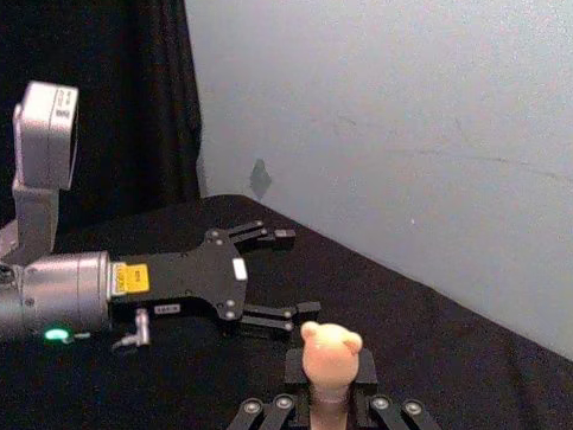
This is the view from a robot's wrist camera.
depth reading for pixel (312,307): 0.346 metres
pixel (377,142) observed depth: 0.588 metres
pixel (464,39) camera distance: 0.458 metres
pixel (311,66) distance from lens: 0.649 metres
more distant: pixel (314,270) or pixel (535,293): pixel (314,270)
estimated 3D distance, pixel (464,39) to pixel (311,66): 0.240 metres
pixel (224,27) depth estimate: 0.792 metres
